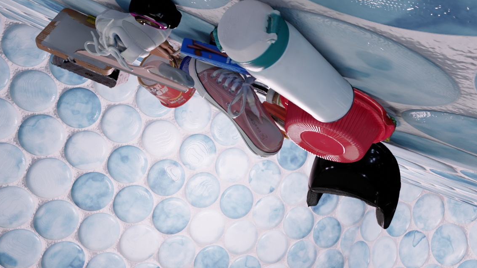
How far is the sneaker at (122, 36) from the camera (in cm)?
64.5
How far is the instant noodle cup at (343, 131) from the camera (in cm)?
63.0
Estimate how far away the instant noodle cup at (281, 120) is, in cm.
89.1
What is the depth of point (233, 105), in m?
0.639
